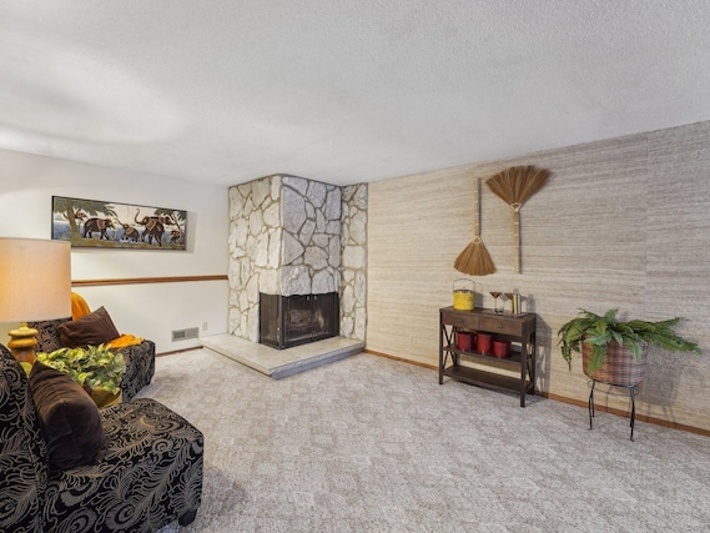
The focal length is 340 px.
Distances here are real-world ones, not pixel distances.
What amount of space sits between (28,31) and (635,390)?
4.59 metres

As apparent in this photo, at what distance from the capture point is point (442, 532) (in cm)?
168

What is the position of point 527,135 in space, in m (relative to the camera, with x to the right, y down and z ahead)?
(1.45, -1.11, 2.94)

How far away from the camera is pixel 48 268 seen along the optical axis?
1830 mm

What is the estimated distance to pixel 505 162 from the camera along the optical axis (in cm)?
359

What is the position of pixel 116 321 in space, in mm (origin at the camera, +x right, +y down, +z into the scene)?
(-2879, 663, 4093)

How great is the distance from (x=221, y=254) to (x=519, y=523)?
4659mm

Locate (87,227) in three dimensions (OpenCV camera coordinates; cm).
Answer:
(-305, -44, 386)

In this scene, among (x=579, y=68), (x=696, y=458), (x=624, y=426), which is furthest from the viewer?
(x=624, y=426)

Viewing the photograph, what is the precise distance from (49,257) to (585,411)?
13.5 feet

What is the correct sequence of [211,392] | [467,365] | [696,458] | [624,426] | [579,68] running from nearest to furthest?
[579,68] < [696,458] < [624,426] < [211,392] < [467,365]

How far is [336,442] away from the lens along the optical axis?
249 cm

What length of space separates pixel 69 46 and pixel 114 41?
0.85ft

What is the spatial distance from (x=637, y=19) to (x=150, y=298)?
16.5ft

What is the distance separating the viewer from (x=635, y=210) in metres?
2.92

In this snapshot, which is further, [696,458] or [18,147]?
[18,147]

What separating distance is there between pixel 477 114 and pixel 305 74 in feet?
4.24

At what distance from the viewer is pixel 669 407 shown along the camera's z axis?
2.81 meters

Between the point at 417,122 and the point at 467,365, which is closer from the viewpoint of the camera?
the point at 417,122

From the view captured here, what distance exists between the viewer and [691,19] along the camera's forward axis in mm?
1521

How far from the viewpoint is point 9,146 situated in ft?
10.7

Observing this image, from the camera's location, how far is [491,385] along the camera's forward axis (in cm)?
336
